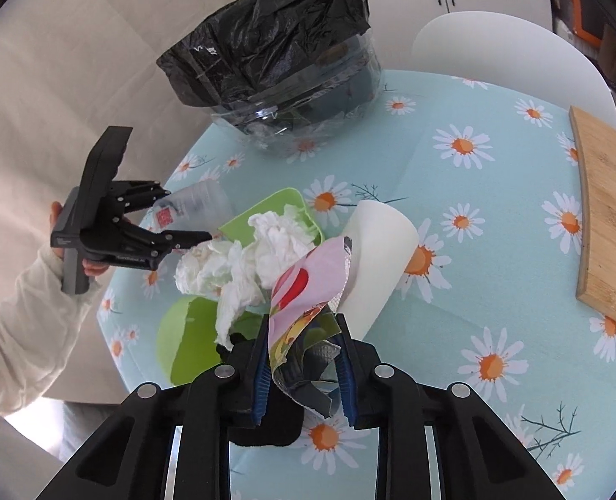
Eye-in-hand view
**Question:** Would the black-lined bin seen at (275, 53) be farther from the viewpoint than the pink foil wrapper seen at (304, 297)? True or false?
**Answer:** true

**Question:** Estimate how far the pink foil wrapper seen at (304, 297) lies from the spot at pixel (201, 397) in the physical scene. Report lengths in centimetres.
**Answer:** 5.6

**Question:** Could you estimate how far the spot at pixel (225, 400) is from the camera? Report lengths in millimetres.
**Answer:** 67

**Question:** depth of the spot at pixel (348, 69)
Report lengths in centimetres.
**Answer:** 20.6

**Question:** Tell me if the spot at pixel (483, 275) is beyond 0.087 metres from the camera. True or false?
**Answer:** true

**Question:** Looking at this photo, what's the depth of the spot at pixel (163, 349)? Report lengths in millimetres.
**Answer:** 151

